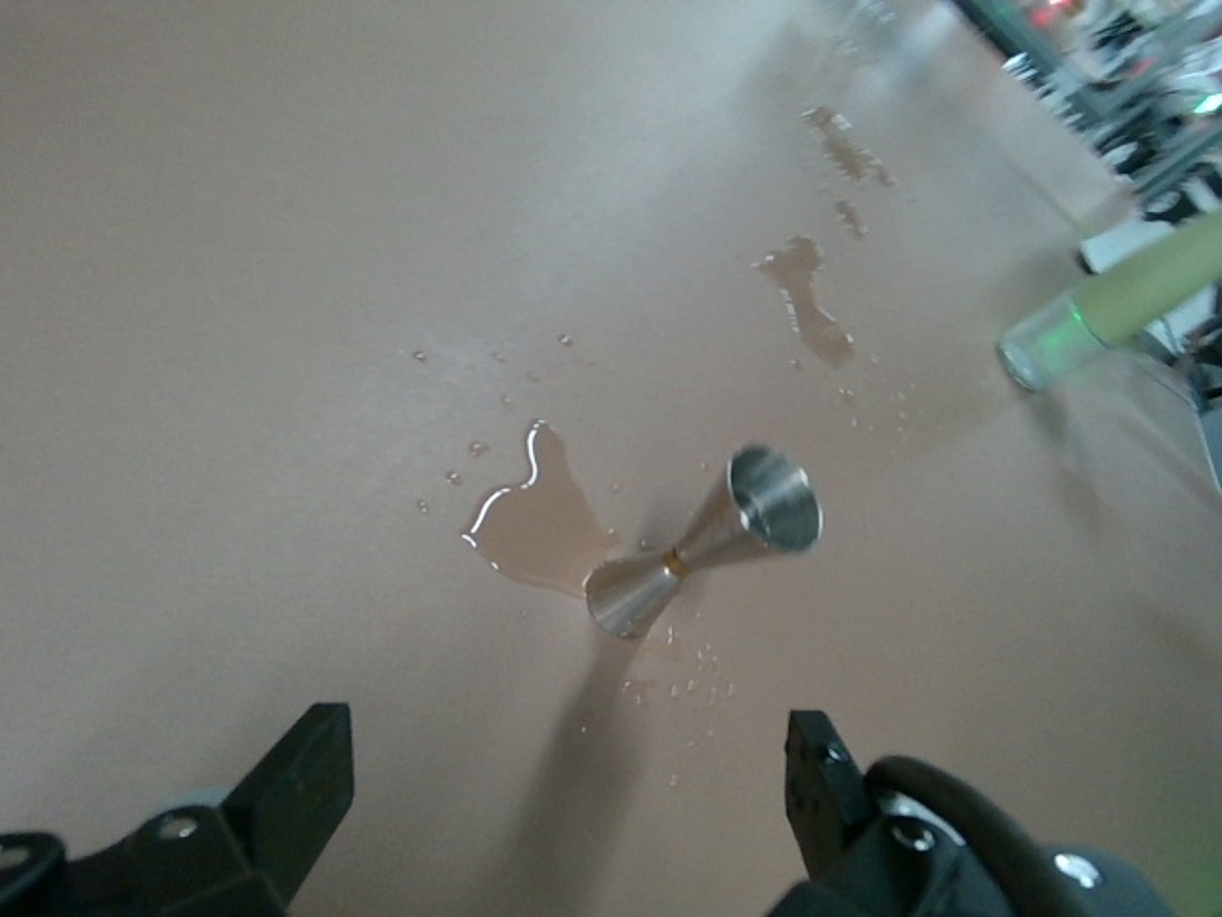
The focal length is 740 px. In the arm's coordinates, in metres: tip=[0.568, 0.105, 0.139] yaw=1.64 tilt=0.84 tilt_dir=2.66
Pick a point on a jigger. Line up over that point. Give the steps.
Jigger: pixel (711, 541)
Where the gripper would land: (390, 837)
Error right in the picture ≈ 0.097 m
Error up in the picture ≈ 0.109 m
Picture right, in the arm's axes = (cos(yaw), sin(yaw)) = (cos(1.64), sin(1.64)) = (-0.069, 0.998)
Picture up, in the arm's axes = (-sin(yaw), cos(yaw)) = (-0.998, -0.069)
Move = error right × picture right + error up × picture up = 0.097 × (-0.069, 0.998) + 0.109 × (-0.998, -0.069) = (-0.115, 0.089) m
New position = tip + move = (0.568, 0.105) + (-0.115, 0.089) = (0.453, 0.194) m
Distance to move = √((-0.115)² + 0.089²) = 0.145 m
Lined up already (within 0.02 m)? 0.145 ≥ 0.02, so no
